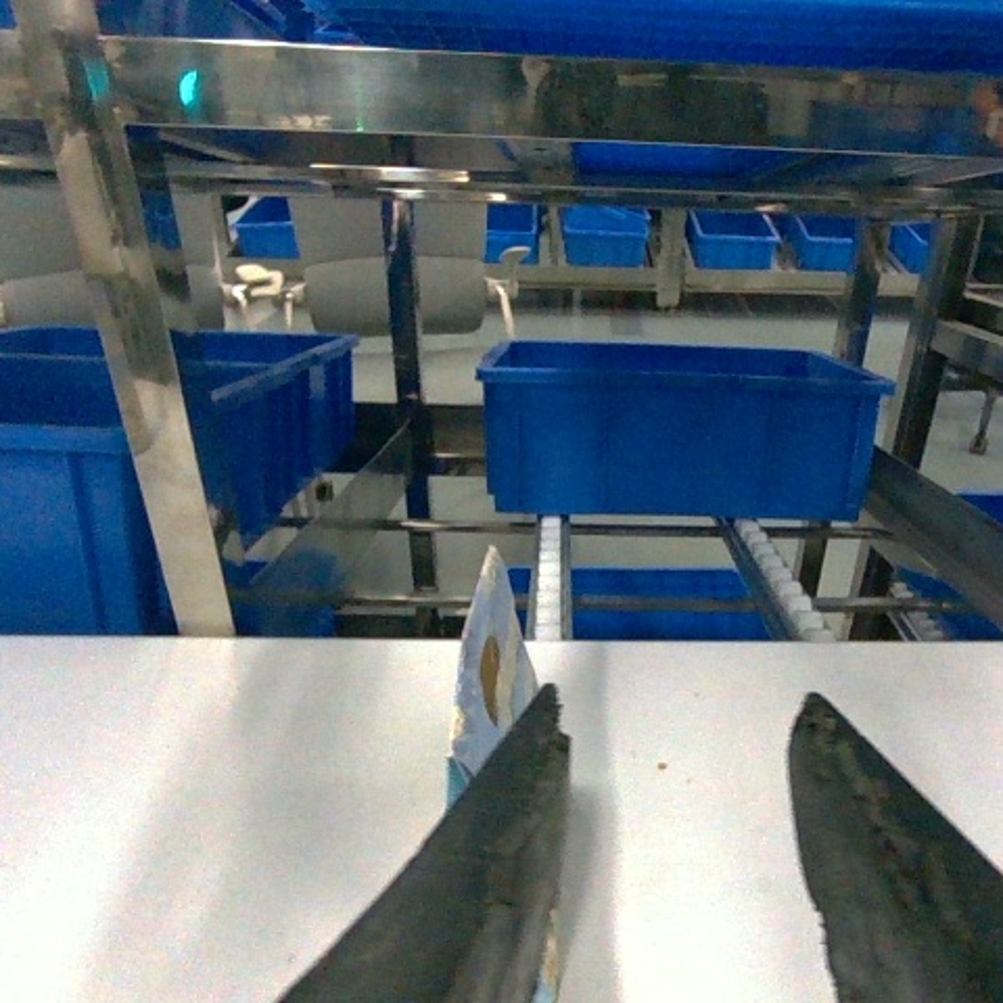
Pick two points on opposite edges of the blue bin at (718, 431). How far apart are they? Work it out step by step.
True size ≈ 43.2 cm
Opposite edges: (486, 426), (873, 435)
Size in the image = √((873 - 486)² + (435 - 426)²) = 387 px
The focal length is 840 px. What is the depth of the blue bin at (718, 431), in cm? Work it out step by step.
Depth = focal length · true size / size in the image = 840 · 43.2 / 387 = 93.8 cm
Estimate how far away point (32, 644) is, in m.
0.542
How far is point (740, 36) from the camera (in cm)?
40.2
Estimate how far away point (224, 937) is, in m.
0.381
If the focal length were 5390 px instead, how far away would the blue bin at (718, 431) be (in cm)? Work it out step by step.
Depth = focal length · true size / size in the image = 5390 · 43.2 / 387 = 601.7 cm
